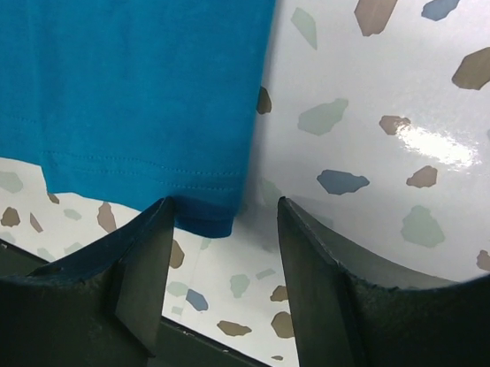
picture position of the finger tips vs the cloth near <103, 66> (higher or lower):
Lower.
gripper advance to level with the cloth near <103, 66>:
4.3 centimeters.
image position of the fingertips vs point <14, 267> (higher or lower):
Higher.
